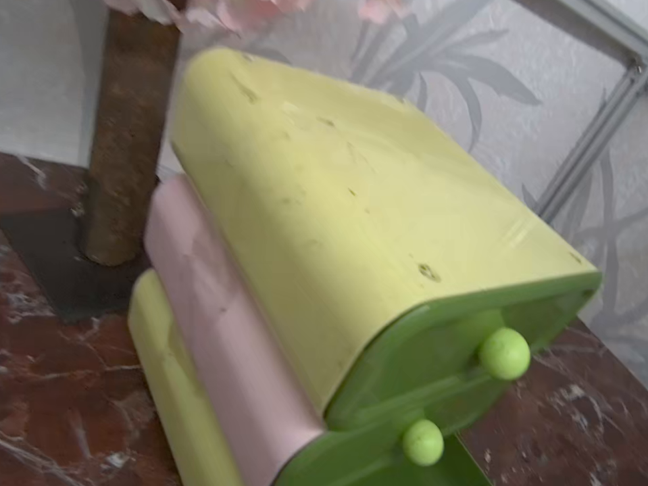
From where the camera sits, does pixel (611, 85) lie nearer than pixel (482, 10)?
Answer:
nope
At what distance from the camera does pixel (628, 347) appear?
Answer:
It's 76.6 cm away.
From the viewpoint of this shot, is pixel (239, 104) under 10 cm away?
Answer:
nope
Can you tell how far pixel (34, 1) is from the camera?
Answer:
About 48.1 cm from the camera.
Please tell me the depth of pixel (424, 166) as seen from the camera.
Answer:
Close to 25.8 cm.
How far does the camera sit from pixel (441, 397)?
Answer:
Roughly 24.6 cm.
